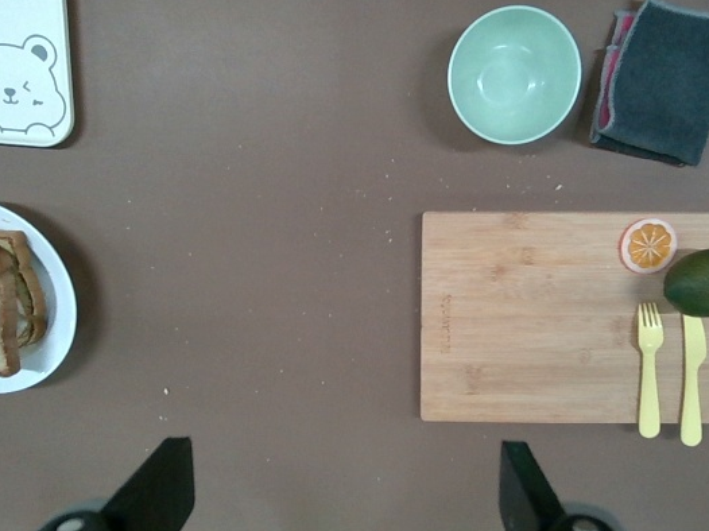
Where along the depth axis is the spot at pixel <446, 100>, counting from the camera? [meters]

Depth: 0.522 meters.

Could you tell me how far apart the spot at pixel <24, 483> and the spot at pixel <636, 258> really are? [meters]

Around 0.781 meters, point to point.

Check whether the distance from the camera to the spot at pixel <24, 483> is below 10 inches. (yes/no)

no

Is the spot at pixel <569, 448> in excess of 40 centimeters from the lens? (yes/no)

yes

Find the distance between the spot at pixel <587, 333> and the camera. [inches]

I'd estimate 21.5 inches.

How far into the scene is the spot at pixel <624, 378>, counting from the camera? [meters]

0.554 meters.

